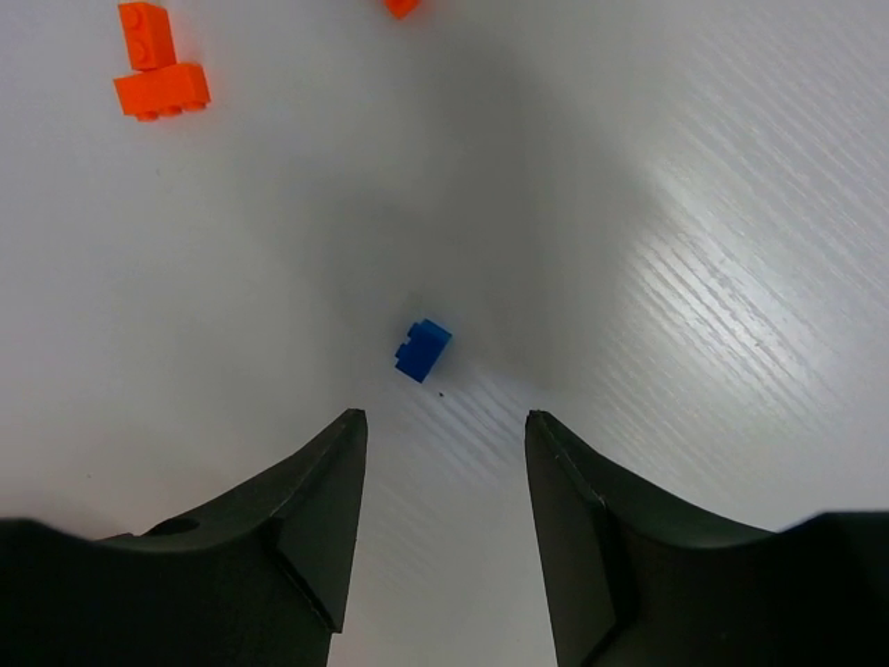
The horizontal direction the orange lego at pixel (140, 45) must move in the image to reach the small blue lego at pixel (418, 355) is right.
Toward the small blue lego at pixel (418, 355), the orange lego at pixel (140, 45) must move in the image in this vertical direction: down.
